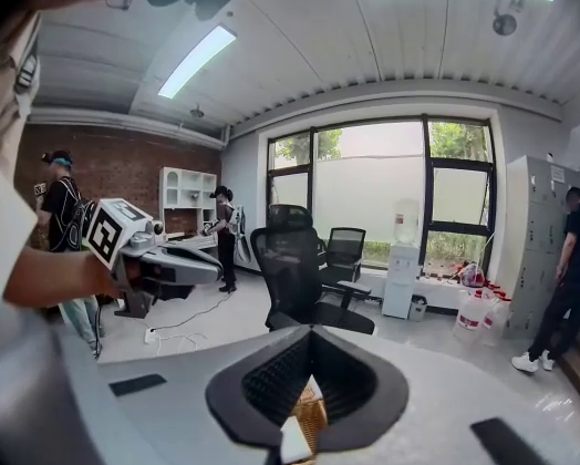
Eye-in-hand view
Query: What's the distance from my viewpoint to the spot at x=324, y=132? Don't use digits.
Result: two hundred fifty-three centimetres
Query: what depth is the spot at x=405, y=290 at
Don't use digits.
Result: one hundred forty-five centimetres
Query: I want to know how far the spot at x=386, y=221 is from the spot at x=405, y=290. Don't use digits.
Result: one hundred one centimetres
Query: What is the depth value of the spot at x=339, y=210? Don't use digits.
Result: two hundred fifty centimetres
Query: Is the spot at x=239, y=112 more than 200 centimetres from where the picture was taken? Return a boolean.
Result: true
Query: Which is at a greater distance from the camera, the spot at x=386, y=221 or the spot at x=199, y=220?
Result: the spot at x=199, y=220
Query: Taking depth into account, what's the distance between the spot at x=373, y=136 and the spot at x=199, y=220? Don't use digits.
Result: three hundred thirty-six centimetres
